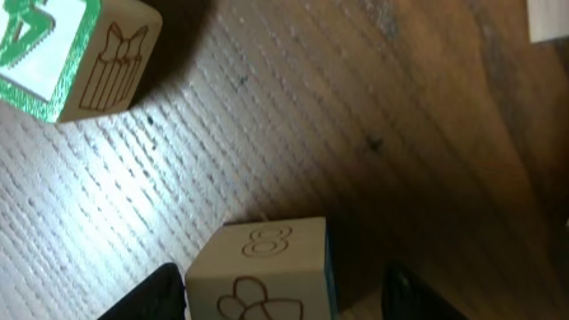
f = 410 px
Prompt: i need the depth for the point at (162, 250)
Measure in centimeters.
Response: I'd estimate 12.0 centimeters.

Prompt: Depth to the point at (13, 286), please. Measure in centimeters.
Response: I'd estimate 12.9 centimeters.

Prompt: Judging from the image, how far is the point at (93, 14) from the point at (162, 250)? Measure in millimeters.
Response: Roughly 68 millimeters in a straight line.

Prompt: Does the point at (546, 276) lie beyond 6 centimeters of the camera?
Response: Yes

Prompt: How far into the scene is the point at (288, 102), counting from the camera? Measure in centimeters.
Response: The depth is 10.8 centimeters.

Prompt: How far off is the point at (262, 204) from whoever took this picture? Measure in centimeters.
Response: I'd say 11.4 centimeters.

